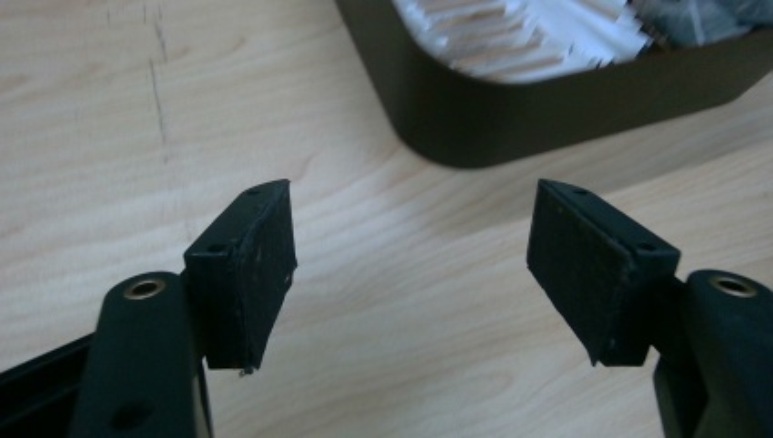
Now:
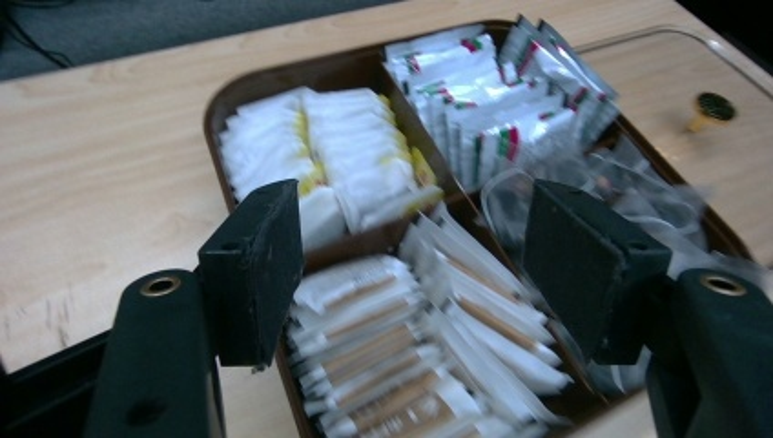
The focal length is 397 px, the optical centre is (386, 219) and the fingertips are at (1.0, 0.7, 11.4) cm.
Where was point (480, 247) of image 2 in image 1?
out of view
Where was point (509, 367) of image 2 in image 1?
[587, 26]
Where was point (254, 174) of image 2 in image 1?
out of view
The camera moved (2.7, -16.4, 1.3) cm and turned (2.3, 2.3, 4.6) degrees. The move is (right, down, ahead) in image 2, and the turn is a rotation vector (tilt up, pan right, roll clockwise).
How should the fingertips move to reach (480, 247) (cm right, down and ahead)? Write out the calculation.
Same point in image 1: out of view, so can't triangulate
Depth ~ 21.2 cm
Right of the camera = (x - centre x) * depth / focal length = (480 - 386) * 21.2 / 397 = 5.0 cm
Down from the camera = (y - centre y) * depth / focal length = (247 - 219) * 21.2 / 397 = 1.5 cm
Offset = (right, down, depth) - fingertips = (5.0, 1.5, 21.2) - (1.0, 0.7, 11.4) = (4.0, 0.8, 9.8) cm
If I closed now, would that point be between the fingertips? no
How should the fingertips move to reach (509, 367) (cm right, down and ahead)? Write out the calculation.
Same point in image 1: (587, 26)
Lens distortion: small
Corrected for the turn = (587, 26) rotated by (-2.3, -2.3, -4.6) degrees = (549, 34)
Shift in y = 34 - 367 = -333 px
Pixels from centre = 34 - 219 = -185 px
Depth = (focal length * move down - pixels from centre * move ahead) / shift = (397 * (-16.4) - (-185) * 1.3) / (-333) = (-6510.8 - (-240.5)) / (-333) = -6270.3 / (-333) = 18.8 cm
Right of the camera = (x - centre x) * depth / focal length = (509 - 386) * 18.8 / 397 = 5.8 cm
Down from the camera = (y - centre y) * depth / focal length = (367 - 219) * 18.8 / 397 = 7.0 cm
Offset = (right, down, depth) - fingertips = (5.8, 7.0, 18.8) - (1.0, 0.7, 11.4) = (4.8, 6.3, 7.4) cm
If I closed now, would that point be between the fingertips? no
